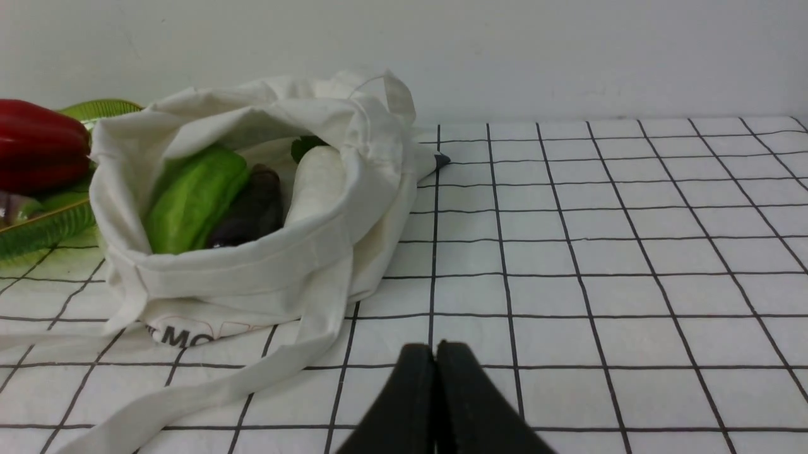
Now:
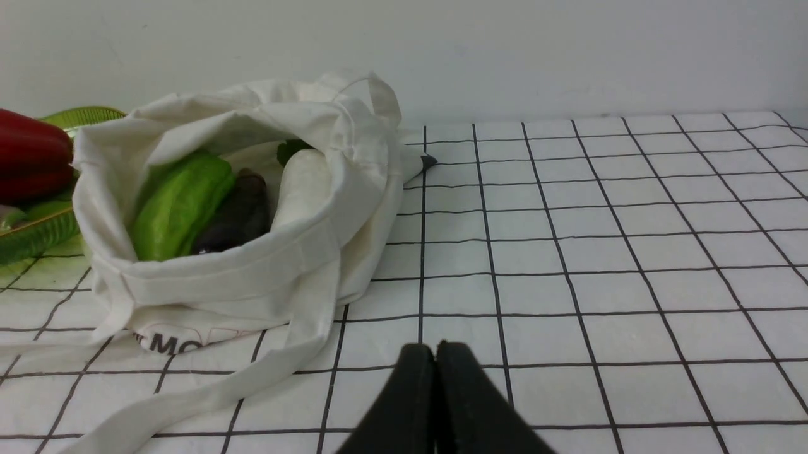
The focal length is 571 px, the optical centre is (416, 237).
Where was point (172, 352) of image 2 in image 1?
[184, 345]
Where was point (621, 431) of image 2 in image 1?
[630, 435]
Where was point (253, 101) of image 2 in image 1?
[269, 97]
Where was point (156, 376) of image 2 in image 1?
[167, 368]
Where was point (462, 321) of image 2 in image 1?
[472, 321]
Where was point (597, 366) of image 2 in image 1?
[608, 368]
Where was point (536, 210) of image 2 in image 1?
[550, 212]
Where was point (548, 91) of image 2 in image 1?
[563, 92]
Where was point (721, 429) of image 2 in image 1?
[731, 434]
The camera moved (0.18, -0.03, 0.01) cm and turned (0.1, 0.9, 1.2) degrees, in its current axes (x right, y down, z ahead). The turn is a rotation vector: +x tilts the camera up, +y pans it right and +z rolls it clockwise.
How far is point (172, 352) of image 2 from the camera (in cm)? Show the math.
In image 1: (184, 345)
Lens distortion: small
With the camera's turn undone = (184, 345) rotated by (-0.1, -0.9, -1.2) degrees = (176, 352)
Parallax in x = 176 - 172 = 4 px, too small to triangulate
Depth: about 33.8 cm
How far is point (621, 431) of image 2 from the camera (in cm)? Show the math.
In image 1: (630, 435)
Lens distortion: small
With the camera's turn undone = (630, 435) rotated by (-0.1, -0.9, -1.2) degrees = (624, 431)
Parallax in x = 624 - 621 = 3 px, too small to triangulate
Depth: about 28.4 cm
